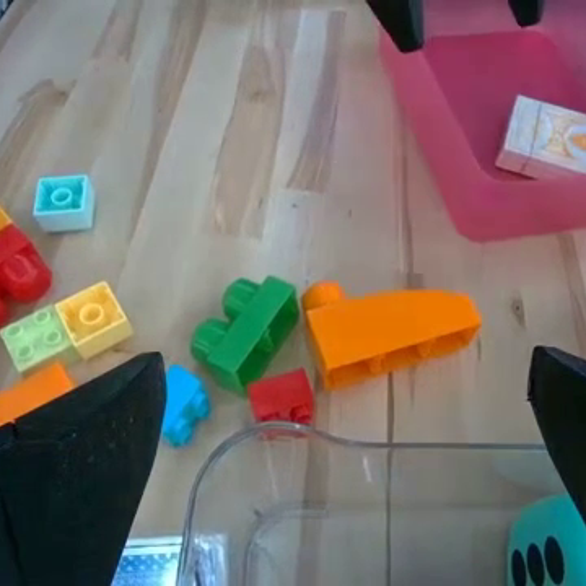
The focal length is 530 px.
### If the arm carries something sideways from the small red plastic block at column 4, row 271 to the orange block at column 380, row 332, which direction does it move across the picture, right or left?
right

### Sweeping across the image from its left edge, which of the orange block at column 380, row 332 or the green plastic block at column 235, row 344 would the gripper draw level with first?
the green plastic block

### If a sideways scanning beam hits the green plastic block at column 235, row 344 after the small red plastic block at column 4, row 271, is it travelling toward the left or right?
right

